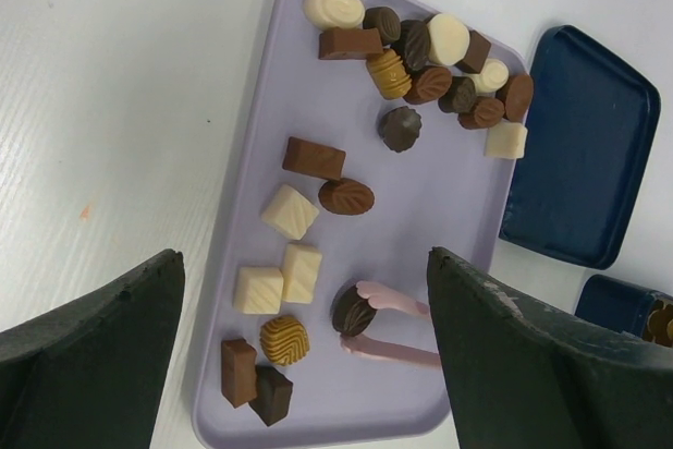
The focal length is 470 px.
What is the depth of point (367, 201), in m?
0.304
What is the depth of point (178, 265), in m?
0.140
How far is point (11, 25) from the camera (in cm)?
21.6
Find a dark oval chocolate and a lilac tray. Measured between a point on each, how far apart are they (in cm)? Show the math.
Dark oval chocolate: pixel (413, 44), depth ~ 30.4 cm
Lilac tray: pixel (365, 399), depth ~ 34.8 cm
Offset in the image plane ~ 25.0 cm
Depth offset = 34.8 - 30.4 = 4.4 cm
Total distance = sqrt(offset in the image plane**2 + depth offset**2) = sqrt(25.0**2 + 4.4**2) = 25.4 cm
